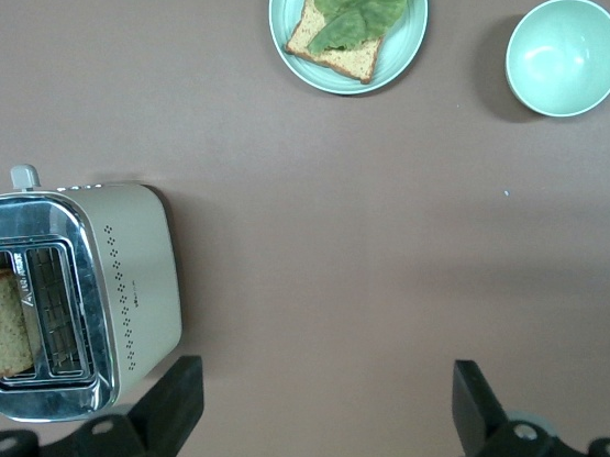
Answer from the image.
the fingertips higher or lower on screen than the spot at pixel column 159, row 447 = higher
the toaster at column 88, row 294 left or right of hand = left
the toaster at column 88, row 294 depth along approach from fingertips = 0.271 metres
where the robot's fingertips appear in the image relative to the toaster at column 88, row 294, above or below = below
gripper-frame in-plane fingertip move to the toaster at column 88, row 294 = left: 0.266 metres, down: 0.037 metres
